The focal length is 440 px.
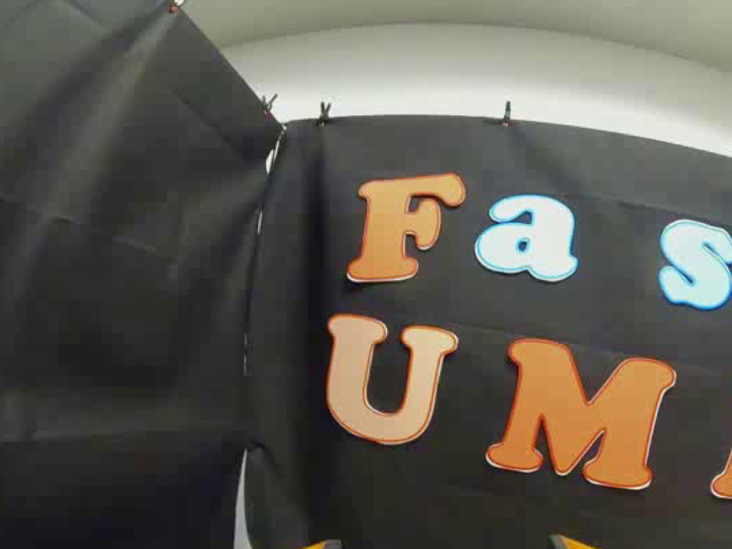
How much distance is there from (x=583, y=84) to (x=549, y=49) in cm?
23.2

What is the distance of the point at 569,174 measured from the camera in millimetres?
958

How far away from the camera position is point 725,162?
32.27 inches

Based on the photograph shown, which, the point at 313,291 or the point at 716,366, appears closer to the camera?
the point at 716,366

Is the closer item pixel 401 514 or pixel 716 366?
pixel 716 366

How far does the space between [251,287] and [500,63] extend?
1097mm

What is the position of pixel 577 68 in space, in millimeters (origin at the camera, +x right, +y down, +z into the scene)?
(630, -814, 1160)

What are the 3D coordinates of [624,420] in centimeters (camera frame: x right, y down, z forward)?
(51.6, 31.7, 71.0)

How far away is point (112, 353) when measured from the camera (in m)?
0.705

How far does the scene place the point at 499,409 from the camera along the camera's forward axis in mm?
820

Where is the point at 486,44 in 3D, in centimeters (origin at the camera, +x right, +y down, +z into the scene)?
(36.7, -96.1, 131.0)

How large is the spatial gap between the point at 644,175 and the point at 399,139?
0.652m

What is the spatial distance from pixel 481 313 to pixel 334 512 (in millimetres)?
660

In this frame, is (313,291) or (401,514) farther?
(313,291)

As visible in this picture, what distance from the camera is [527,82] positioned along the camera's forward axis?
46.69 inches

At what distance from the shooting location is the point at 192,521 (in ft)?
2.696

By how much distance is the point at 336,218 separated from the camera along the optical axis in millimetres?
1139

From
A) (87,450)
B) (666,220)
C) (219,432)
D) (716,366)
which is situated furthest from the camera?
(219,432)

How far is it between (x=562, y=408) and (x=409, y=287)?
458mm

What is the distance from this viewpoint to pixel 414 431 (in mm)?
879

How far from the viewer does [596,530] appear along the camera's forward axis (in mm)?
645

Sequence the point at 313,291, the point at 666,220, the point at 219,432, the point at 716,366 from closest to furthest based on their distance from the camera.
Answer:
the point at 716,366 → the point at 666,220 → the point at 219,432 → the point at 313,291

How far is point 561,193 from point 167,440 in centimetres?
109.2
